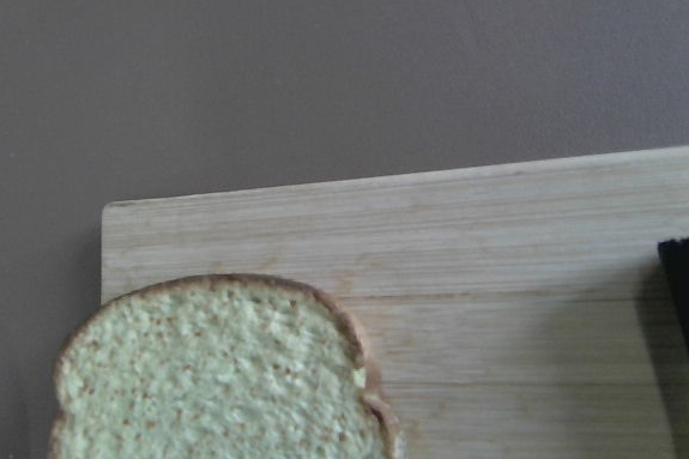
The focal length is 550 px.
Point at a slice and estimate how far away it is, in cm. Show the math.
Pixel: (210, 394)
Opposite edges: (55, 387), (380, 387)
Span in pixels = 380 − 55 = 325 px
Actual span ≈ 10.0 cm
Distance = focal length × actual span / span in pixels = 550 × 10.0 / 325 = 16.9 cm
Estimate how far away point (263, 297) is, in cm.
16.2
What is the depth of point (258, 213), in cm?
19.1
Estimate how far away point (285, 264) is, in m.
0.185
